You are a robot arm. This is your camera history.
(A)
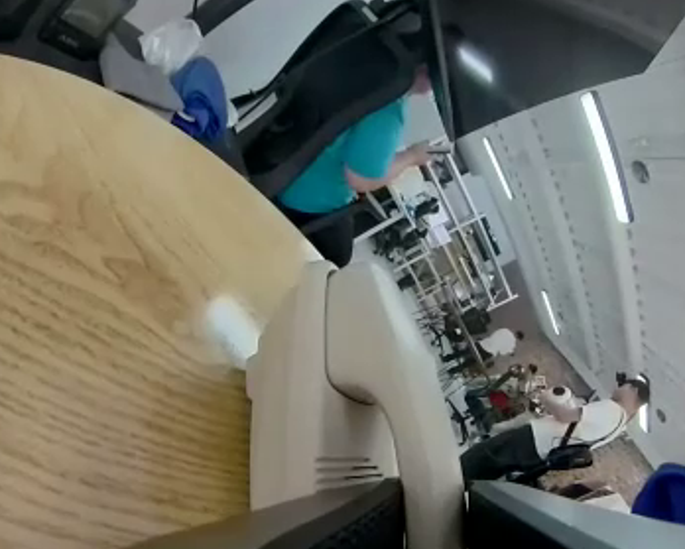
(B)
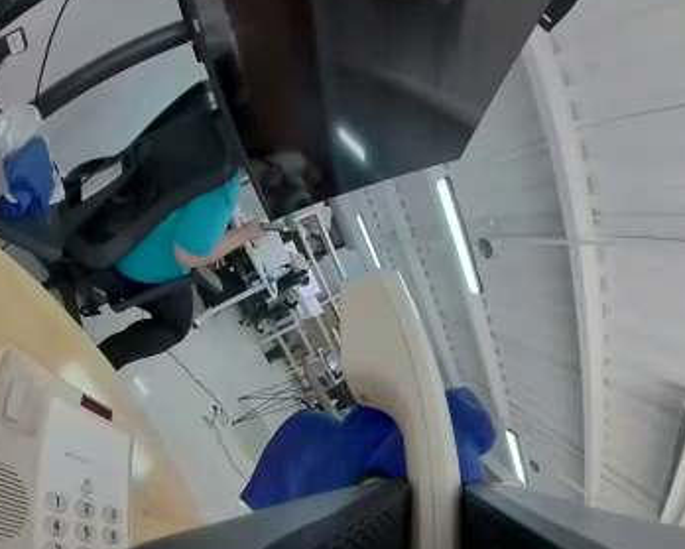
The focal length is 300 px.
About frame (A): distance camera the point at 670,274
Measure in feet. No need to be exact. 6 feet
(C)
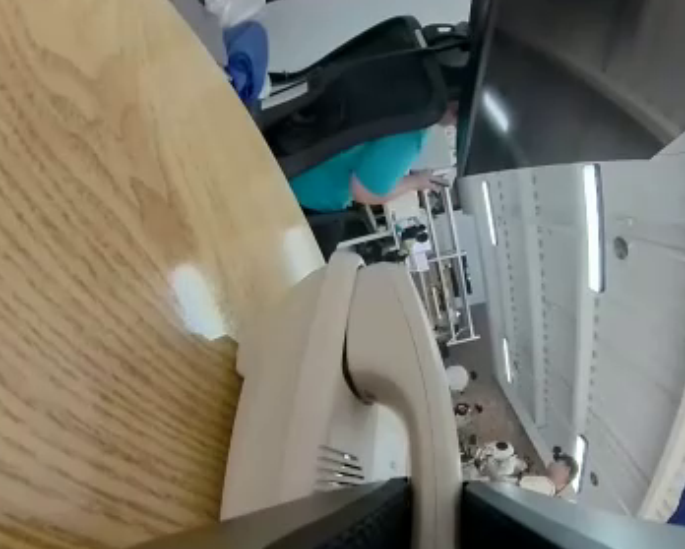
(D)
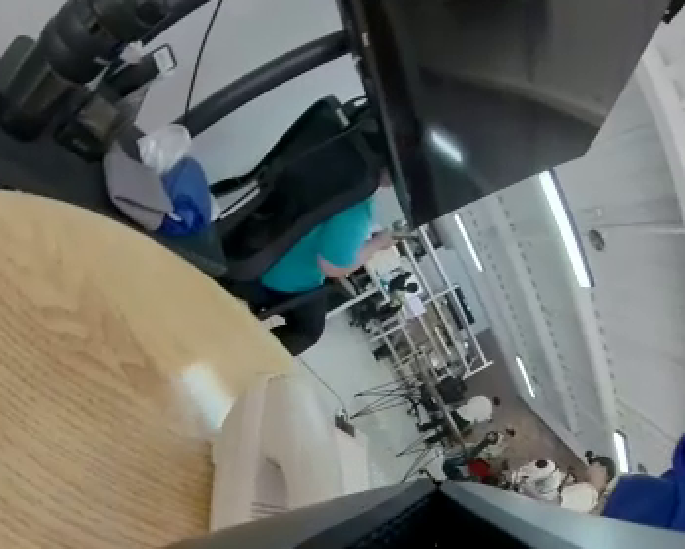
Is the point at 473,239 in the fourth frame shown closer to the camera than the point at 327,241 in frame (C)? no
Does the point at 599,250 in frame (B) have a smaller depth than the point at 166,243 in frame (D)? no
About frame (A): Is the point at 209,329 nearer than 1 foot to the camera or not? yes
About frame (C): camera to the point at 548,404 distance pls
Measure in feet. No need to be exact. 12 feet
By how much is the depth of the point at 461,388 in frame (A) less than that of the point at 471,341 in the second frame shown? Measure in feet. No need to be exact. 2 feet
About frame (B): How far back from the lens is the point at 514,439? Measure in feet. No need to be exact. 10 feet
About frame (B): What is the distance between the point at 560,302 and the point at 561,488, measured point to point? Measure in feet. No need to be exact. 9 feet
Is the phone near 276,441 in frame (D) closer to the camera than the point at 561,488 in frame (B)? yes
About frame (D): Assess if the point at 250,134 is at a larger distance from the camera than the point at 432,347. no
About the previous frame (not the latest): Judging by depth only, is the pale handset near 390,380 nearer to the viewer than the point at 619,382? yes
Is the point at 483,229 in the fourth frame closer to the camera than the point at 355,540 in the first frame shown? no
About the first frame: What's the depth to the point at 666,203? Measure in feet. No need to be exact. 5 feet
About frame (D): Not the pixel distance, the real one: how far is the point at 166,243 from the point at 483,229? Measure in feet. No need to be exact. 15 feet
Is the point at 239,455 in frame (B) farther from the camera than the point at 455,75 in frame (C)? yes
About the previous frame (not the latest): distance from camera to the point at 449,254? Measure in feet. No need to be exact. 14 feet
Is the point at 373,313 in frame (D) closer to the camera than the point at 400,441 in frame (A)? no
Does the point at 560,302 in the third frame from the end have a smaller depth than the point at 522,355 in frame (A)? yes
